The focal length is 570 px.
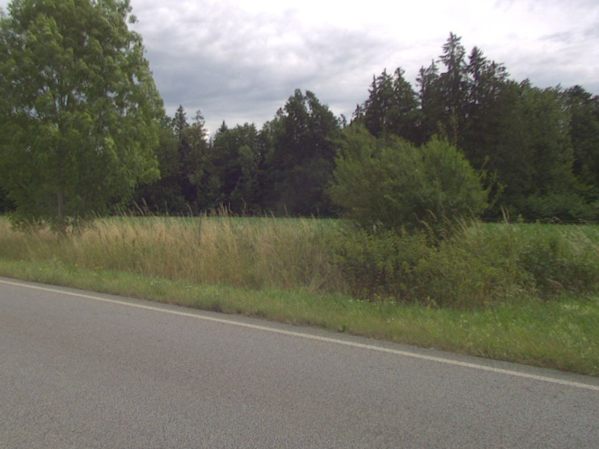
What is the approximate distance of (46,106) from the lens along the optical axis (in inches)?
640

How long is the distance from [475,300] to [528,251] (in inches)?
101

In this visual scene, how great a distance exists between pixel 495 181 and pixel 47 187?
14993 mm

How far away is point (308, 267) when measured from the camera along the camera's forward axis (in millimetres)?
11136

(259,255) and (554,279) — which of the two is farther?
(259,255)

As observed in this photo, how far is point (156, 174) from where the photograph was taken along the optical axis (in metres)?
19.2

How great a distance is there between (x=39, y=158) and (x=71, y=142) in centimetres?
181

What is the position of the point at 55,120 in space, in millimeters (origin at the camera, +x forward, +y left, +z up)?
(17118, 7800, 3238)

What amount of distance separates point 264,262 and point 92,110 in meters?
9.57

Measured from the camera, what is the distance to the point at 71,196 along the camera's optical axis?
20.9 m

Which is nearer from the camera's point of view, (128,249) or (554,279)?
(554,279)

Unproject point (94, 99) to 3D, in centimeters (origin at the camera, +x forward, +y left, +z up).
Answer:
(2080, 791, 470)

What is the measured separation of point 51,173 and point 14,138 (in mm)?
4382

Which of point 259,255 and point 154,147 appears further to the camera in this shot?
point 154,147

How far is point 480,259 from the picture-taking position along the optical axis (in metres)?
9.13

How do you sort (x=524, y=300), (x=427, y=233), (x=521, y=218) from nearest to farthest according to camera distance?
(x=524, y=300) → (x=427, y=233) → (x=521, y=218)

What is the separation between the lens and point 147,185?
1974 centimetres

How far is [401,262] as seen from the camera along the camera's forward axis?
913cm

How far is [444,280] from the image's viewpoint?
9147mm

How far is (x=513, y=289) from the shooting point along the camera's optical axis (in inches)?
354

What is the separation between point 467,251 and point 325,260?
2.58 m

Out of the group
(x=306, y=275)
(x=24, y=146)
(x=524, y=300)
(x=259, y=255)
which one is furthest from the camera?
(x=24, y=146)

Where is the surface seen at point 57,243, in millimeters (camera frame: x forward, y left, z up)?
(17706, 7950, -636)
